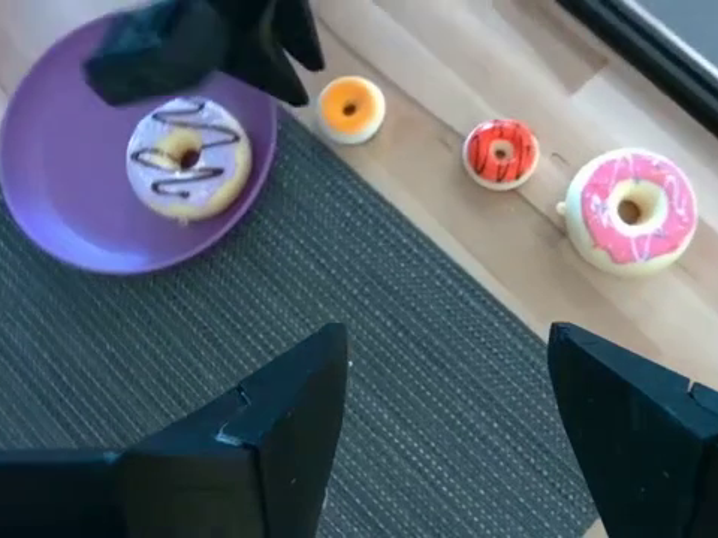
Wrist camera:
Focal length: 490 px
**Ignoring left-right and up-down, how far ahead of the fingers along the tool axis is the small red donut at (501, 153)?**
9.8 inches

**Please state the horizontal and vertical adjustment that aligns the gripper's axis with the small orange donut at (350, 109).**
2.2 inches to the left and 1.6 inches up

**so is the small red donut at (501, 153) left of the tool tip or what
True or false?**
false

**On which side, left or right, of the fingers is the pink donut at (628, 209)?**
right

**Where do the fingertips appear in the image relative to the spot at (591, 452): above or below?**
above

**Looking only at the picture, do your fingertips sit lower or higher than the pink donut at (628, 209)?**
lower

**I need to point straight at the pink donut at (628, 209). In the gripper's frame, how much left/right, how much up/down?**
5.2 inches to the right and 0.8 inches down

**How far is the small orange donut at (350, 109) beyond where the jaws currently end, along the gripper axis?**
10.6 inches

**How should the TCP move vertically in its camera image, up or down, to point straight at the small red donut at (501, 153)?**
up

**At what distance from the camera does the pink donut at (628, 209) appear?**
12.7 inches

